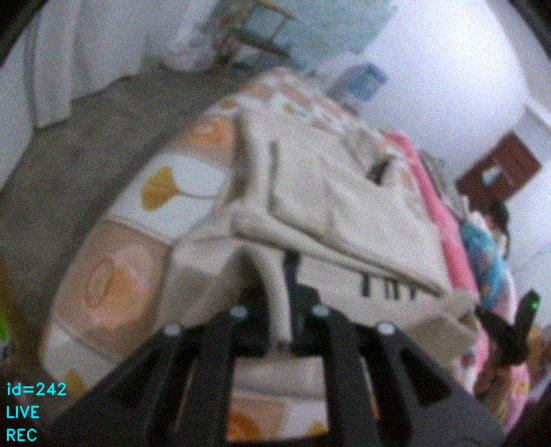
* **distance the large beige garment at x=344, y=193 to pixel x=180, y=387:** 25.6 centimetres
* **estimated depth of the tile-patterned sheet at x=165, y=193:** 16.1 centimetres
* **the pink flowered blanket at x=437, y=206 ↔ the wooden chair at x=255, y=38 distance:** 148.4 centimetres
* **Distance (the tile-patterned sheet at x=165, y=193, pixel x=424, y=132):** 264.5 centimetres
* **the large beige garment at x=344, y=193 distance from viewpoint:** 25.8 centimetres
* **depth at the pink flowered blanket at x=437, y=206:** 54.6 centimetres
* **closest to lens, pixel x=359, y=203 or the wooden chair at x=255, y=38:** pixel x=359, y=203
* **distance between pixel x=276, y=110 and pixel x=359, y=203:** 20.4 centimetres
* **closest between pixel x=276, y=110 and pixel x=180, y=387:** pixel x=180, y=387
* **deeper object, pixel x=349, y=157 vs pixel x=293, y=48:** pixel x=293, y=48
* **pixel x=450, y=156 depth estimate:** 201.7 centimetres
